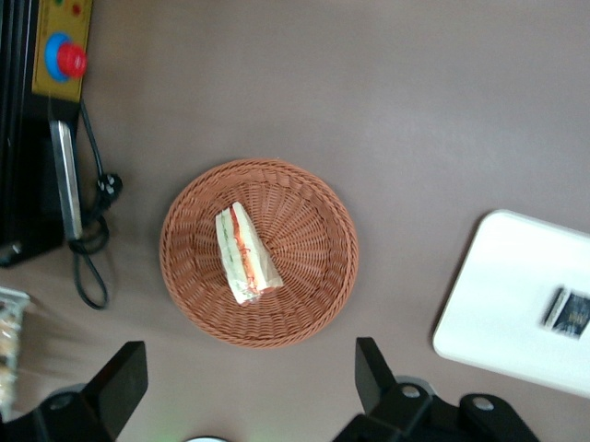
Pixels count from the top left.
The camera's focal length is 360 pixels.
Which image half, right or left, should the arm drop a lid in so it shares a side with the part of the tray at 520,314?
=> right
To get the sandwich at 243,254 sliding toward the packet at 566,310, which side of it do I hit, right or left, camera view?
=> left
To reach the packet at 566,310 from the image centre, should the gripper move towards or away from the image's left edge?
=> away from
